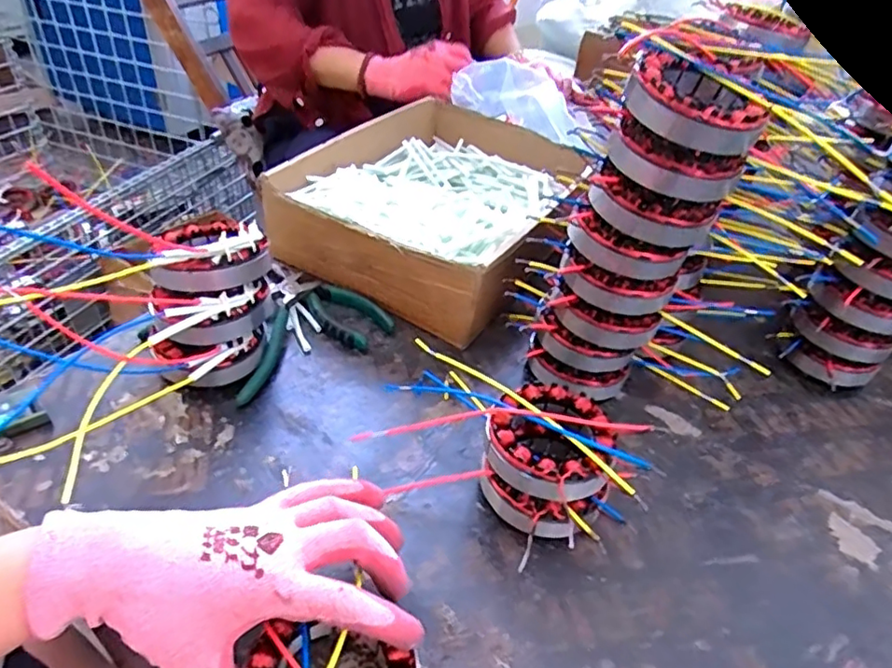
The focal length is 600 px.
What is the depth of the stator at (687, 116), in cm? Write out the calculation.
Edge pixels: (632, 71), (754, 145)
True size ≈ 9.0 cm
Size in the image = sqrt((754 - 632)^2 + (145 - 71)^2) = 143 px
Depth = focal length * true size / size in the image = 600 * 9.0 / 143 = 37.8 cm
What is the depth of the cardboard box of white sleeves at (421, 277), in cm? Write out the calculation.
Edge pixels: (260, 175), (504, 294)
True size ≈ 30.7 cm
Size in the image = sqrt((504 - 260)^2 + (294 - 175)^2) = 271 px
Depth = focal length * true size / size in the image = 600 * 30.7 / 271 = 68.0 cm
